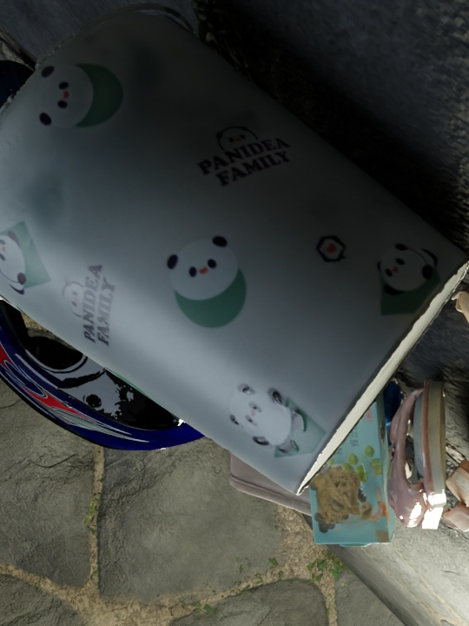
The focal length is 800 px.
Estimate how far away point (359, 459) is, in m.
0.751
